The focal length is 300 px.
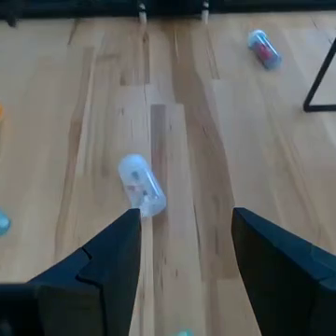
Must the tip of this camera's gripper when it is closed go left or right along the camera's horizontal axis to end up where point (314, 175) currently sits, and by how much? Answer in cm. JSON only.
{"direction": "right", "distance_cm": 15.7}

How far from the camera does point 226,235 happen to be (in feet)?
0.99

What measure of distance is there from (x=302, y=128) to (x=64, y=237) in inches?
12.22

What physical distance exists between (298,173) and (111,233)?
1.012 feet

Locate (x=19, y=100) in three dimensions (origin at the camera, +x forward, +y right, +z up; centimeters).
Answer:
(40.9, -20.3, 9.3)

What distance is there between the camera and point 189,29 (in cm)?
50.4

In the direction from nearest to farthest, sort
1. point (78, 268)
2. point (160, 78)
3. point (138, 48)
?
1. point (78, 268)
2. point (160, 78)
3. point (138, 48)

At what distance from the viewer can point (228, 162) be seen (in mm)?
353

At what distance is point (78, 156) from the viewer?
1.171ft

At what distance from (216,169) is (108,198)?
0.12 meters

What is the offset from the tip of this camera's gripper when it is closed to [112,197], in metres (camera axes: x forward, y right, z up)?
(0.217, -0.069, -0.013)

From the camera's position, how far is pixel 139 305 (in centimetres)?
26.6

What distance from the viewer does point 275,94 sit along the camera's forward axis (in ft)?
1.37

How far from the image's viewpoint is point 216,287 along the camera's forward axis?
274mm

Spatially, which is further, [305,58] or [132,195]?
[305,58]

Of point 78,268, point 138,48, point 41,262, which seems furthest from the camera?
point 138,48

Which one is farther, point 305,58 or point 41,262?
point 305,58

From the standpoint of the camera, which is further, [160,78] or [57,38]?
[57,38]

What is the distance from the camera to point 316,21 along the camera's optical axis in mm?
519

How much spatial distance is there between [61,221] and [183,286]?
5.51 inches

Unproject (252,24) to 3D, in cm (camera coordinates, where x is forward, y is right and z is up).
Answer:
(51.2, 14.3, 24.3)

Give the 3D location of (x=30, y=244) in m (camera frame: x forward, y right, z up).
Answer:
(0.295, -0.135, -0.076)

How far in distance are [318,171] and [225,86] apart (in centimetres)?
16.9

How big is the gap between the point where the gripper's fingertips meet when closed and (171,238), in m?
0.20

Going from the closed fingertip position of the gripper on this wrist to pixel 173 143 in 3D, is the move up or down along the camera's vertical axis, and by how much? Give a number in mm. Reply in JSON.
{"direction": "up", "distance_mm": 49}

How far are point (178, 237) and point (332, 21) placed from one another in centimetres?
47.0

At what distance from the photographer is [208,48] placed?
47.4 cm
